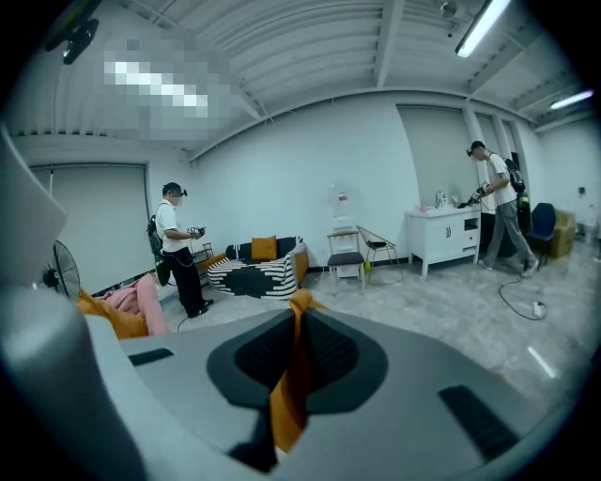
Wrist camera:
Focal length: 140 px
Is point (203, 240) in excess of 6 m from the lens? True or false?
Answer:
false
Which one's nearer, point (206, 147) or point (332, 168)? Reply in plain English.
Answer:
Checking point (206, 147) against point (332, 168), the one with less depth is point (332, 168).
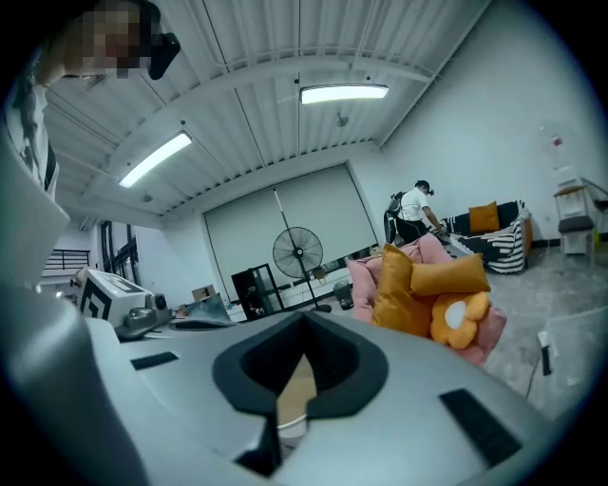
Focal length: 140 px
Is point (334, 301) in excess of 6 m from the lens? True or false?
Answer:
false
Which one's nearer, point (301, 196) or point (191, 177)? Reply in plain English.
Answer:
Checking point (301, 196) against point (191, 177), the one with less depth is point (191, 177).
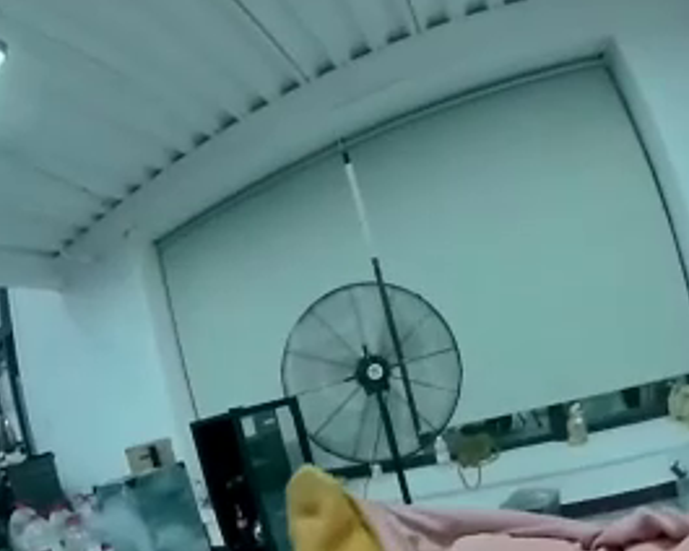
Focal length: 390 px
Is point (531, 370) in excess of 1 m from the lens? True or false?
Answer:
true
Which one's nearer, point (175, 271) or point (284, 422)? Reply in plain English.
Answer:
Checking point (175, 271) against point (284, 422), the one with less depth is point (284, 422).
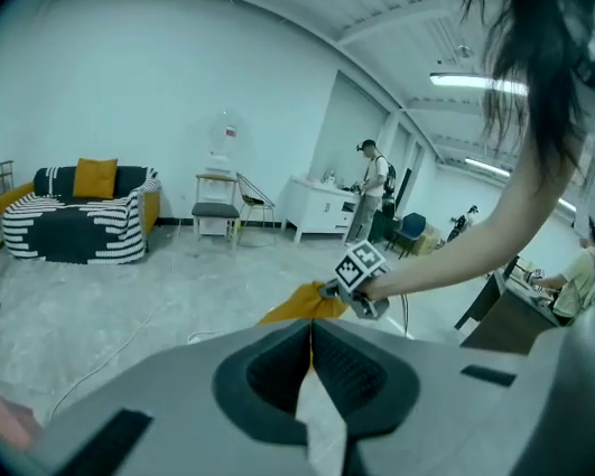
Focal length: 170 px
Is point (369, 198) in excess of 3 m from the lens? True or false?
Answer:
false
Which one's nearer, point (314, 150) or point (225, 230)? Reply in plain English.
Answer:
Checking point (314, 150) against point (225, 230), the one with less depth is point (225, 230).
